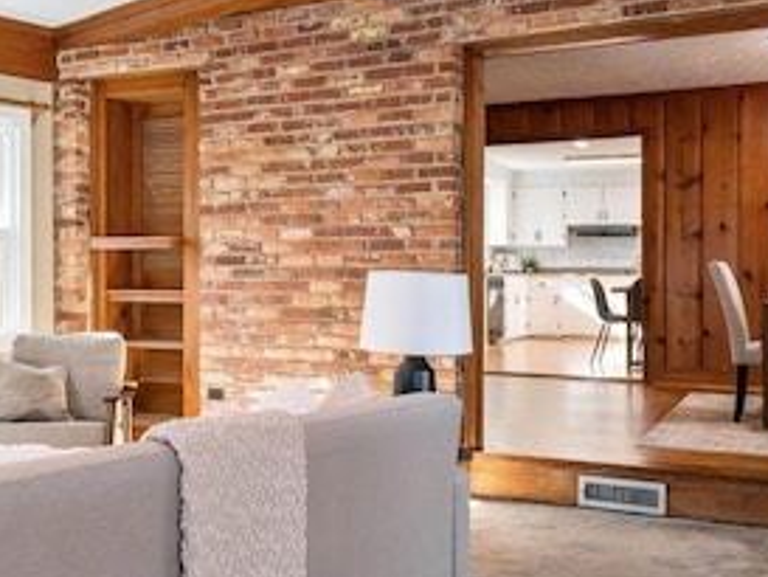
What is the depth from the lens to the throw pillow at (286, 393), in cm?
299.6
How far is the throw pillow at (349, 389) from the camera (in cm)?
301.8
